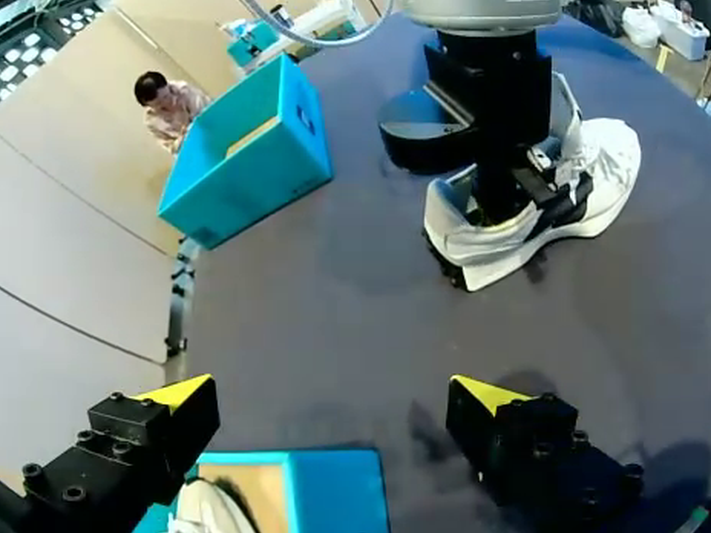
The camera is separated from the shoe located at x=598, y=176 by 24.9 cm.
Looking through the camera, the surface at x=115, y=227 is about 163.7 cm away.
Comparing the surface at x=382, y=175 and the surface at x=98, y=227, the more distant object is the surface at x=98, y=227.
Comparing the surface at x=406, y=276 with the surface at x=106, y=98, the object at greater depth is the surface at x=106, y=98.
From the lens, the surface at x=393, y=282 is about 38.2 cm away.
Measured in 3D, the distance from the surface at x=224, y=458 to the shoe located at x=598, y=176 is 42.2 cm.
